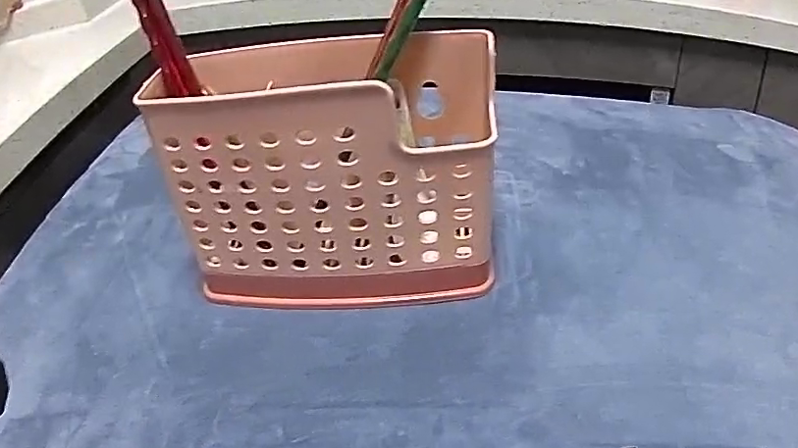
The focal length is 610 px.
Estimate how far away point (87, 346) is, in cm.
36.2
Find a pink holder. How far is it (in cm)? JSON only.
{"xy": [326, 179], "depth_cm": 30.5}
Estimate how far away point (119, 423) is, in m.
0.320
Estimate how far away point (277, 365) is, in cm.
34.2
